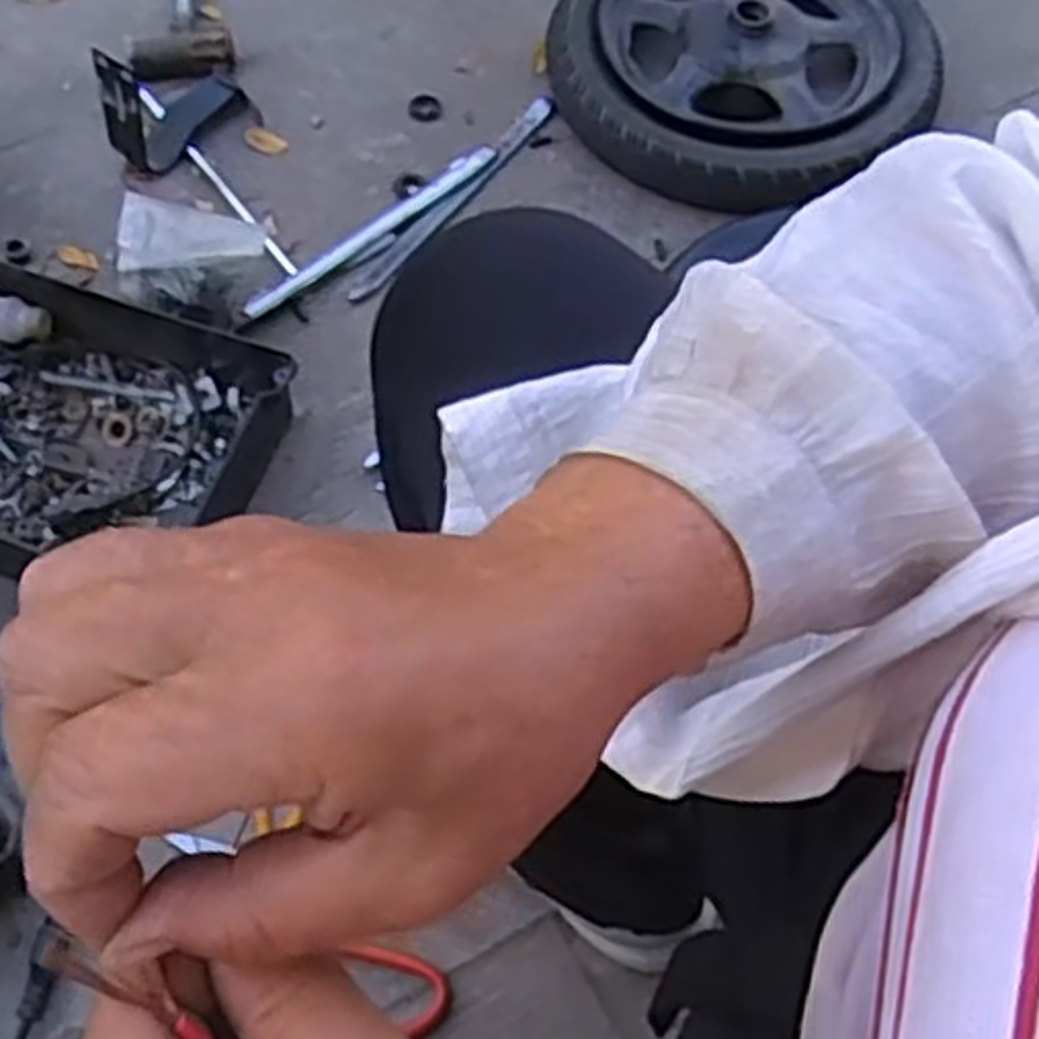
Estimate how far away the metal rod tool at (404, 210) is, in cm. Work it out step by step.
Edge pixels: (243, 325), (553, 109)
Actual size parallel to the image plane ≈ 33.1 cm
Apparent size = √((553 - 243)² + (325 - 109)²) = 378 px
Focal length ≈ 1230 px
Distance from the camera = focal length · actual size / apparent size = 1230 · 33.1 / 378 = 107.7 cm
